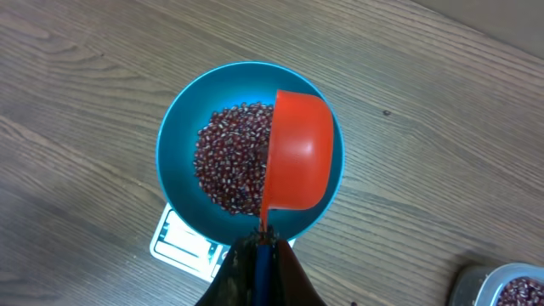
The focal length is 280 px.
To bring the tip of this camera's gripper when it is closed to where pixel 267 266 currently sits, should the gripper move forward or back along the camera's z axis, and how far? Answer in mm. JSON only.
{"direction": "back", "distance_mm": 17}

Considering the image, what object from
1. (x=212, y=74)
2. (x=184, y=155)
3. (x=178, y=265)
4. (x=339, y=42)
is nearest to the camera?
(x=212, y=74)

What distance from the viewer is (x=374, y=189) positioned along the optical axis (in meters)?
0.343

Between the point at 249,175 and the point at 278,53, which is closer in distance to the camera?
the point at 249,175

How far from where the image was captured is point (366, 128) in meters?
0.351

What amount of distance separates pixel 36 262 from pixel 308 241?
32.9 cm

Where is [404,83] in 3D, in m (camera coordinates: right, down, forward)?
(0.175, -0.089, 0.357)

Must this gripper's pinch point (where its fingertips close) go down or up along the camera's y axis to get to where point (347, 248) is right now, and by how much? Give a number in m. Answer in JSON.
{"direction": "down", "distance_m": 0.084}

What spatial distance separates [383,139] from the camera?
1.147ft

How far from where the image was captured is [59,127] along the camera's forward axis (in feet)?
1.131

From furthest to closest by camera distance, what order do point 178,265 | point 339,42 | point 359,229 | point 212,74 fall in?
1. point 339,42
2. point 359,229
3. point 178,265
4. point 212,74

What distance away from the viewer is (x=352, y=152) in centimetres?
34.7

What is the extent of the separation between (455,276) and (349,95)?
25.8 cm

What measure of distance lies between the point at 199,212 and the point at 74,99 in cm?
23.6

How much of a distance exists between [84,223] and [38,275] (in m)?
0.079

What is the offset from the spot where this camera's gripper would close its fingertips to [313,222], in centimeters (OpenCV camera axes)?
(3.8, 2.6, 14.2)

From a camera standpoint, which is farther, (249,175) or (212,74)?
(249,175)

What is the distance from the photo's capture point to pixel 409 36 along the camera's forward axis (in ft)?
1.194

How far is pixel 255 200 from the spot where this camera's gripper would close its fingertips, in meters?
0.198

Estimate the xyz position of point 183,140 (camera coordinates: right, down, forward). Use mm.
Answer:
(-88, -11, 281)

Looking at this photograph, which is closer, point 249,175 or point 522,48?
point 249,175

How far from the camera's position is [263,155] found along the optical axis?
293 millimetres

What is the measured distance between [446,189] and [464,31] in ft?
0.704

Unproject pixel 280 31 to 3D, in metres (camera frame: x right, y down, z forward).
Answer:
(0.014, -0.159, 0.362)

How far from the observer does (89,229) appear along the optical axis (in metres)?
0.334

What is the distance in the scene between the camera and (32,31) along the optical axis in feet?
1.170

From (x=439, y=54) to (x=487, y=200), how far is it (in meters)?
0.197
